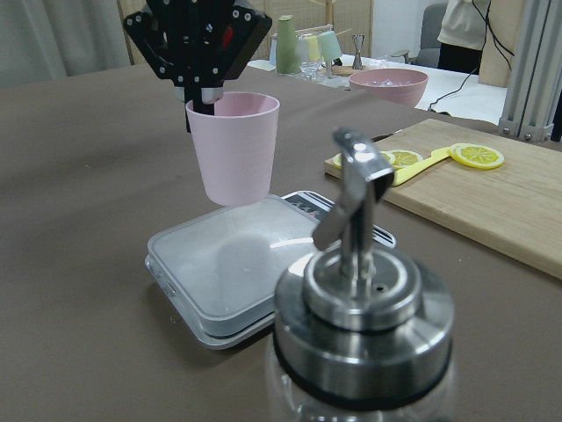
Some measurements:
length (the cup at (233, 140)): 9.9 cm
width (the cup at (233, 140)): 6.4 cm
camera-to-cup at (233, 140) distance: 30.7 cm
